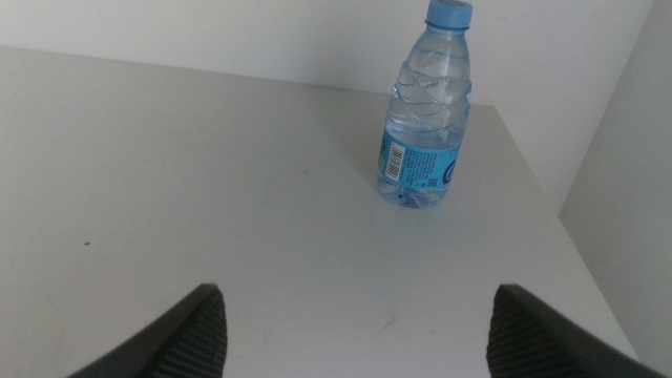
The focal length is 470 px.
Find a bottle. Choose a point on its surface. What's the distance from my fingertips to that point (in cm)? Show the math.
Where the fingertips would meet: pixel (362, 315), depth ~ 11.9 cm
Bottle: pixel (427, 111), depth ~ 36.7 cm
Forward = object depth - fingertip depth = 36.7 - 11.9 = 24.8 cm
Right of the fingertips ~ 6.5 cm
Down from the fingertips ~ -9.1 cm
Distance = sqrt(forward**2 + right**2 + down**2) = sqrt(24.8**2 + 6.5**2 + (-9.1)**2) = 27.2 cm
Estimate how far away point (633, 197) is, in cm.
55.4
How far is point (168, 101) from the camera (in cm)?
54.5
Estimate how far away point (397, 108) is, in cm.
38.3
